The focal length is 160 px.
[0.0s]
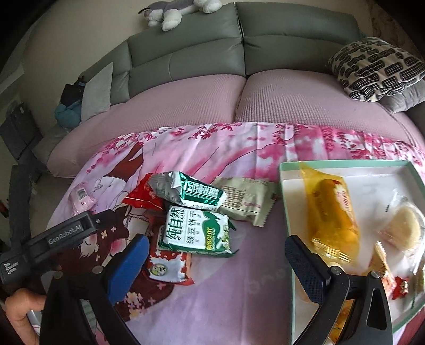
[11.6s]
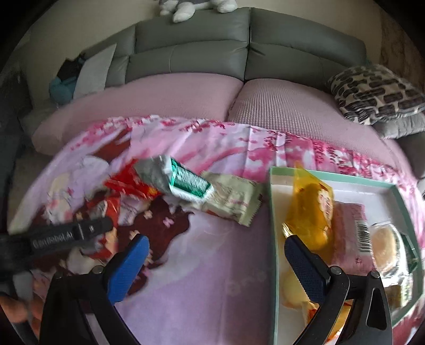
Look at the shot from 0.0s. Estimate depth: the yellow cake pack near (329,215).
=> About 11.6 cm.
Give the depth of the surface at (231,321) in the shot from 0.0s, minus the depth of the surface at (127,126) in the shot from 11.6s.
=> -19.9 cm.
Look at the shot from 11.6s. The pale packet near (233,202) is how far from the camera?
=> About 17.4 cm.
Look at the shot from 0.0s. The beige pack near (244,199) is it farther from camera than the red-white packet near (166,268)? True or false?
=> True.
